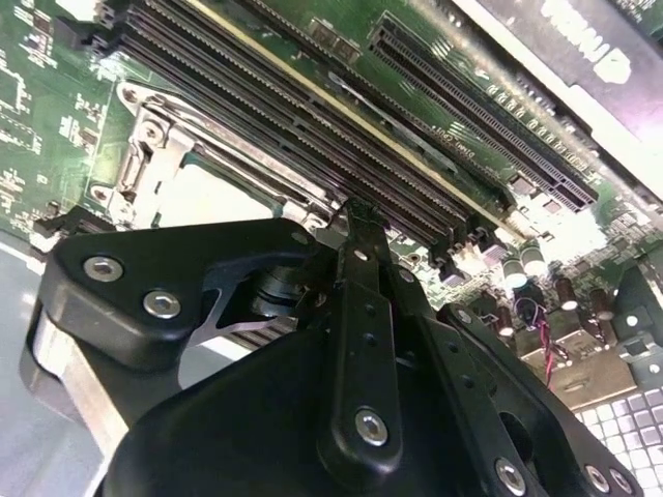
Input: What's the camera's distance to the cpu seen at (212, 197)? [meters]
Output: ~0.161 meters
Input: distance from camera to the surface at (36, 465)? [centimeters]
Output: ~16.7 centimeters
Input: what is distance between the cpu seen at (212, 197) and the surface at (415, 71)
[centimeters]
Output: ~8.9 centimeters
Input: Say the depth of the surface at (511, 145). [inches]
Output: ~5.0 inches
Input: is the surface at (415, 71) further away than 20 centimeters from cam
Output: No
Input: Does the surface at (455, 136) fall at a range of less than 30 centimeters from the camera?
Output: Yes
